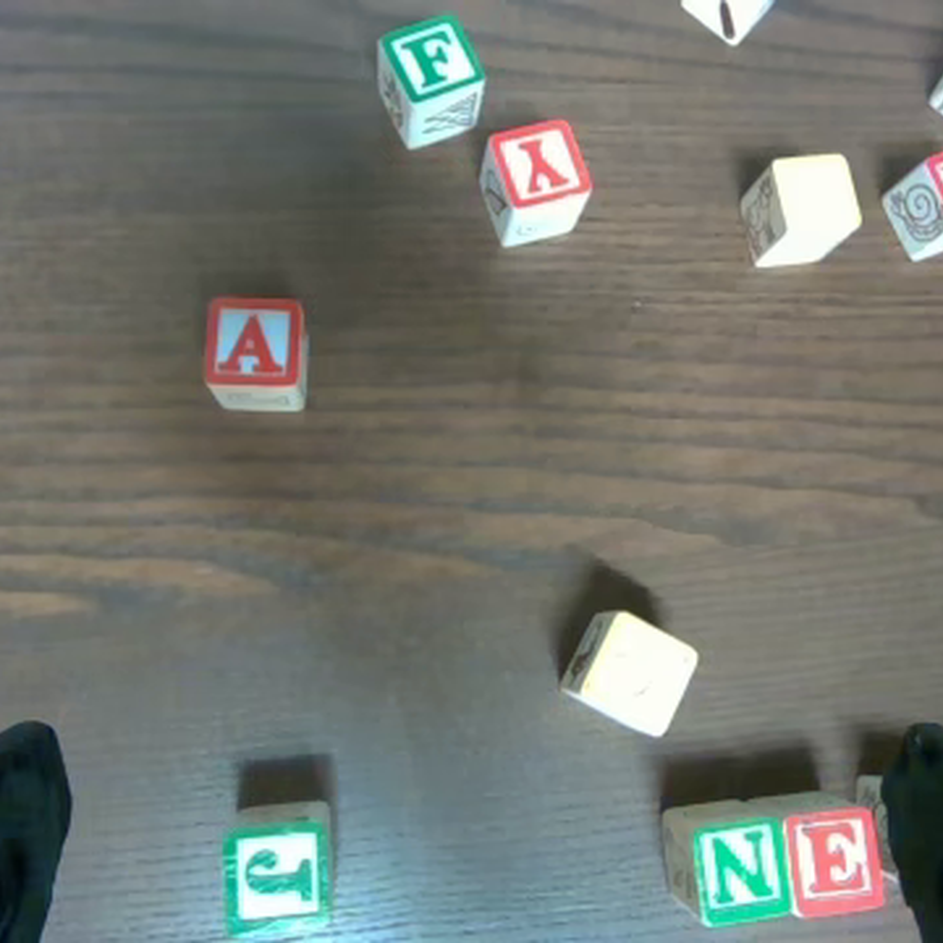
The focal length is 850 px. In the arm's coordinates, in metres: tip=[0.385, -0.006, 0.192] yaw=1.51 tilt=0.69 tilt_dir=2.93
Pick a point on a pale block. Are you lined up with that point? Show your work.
Pale block: at (797, 200)
Spot straight below the gripper: (390, 701)
Gap right in the image ≈ 0.140 m
Gap up in the image ≈ 0.179 m
Image right, in the arm's axes = (cos(yaw), sin(yaw)) = (cos(1.51), sin(1.51)) = (0.061, 0.998)
Image up, in the arm's axes = (-sin(yaw), cos(yaw)) = (-0.998, 0.061)
Move = gap right × image right + gap up × image up = 0.140 × (0.061, 0.998) + 0.179 × (-0.998, 0.061) = (-0.170, 0.151) m
Target = tip + move = (0.385, -0.006) + (-0.170, 0.151) = (0.215, 0.145) m
Distance to move = √((-0.170)² + 0.151²) = 0.227 m
Lined up (within 0.02 m)? 0.227 ≥ 0.02, so no
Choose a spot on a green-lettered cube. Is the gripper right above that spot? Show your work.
Green-lettered cube: at (430, 77)
Spot straight below the gripper: (390, 701)
Gap right in the image ≈ 0.005 m
Gap up in the image ≈ 0.217 m
Image right, in the arm's axes = (cos(yaw), sin(yaw)) = (cos(1.51), sin(1.51)) = (0.061, 0.998)
Image up, in the arm's axes = (-sin(yaw), cos(yaw)) = (-0.998, 0.061)
Move = gap right × image right + gap up × image up = 0.005 × (0.061, 0.998) + 0.217 × (-0.998, 0.061) = (-0.216, 0.018) m
Target = tip + move = (0.385, -0.006) + (-0.216, 0.018) = (0.169, 0.012) m
Distance to move = √((-0.216)² + 0.018²) = 0.217 m
Lined up (within 0.02 m)? 0.217 ≥ 0.02, so no
